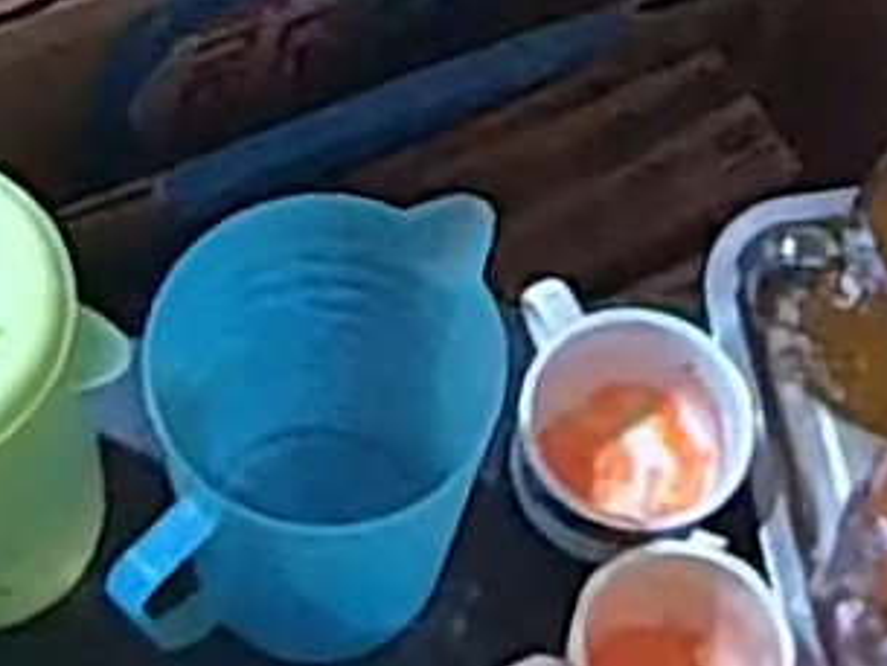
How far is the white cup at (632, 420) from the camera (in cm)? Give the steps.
Edges: (568, 287), (568, 554)
True size ≈ 10.2 cm
Size in the image = 554 - 287 = 267 px
Focal length ≈ 2000 px
Depth = focal length * true size / size in the image = 2000 * 10.2 / 267 = 76.4 cm
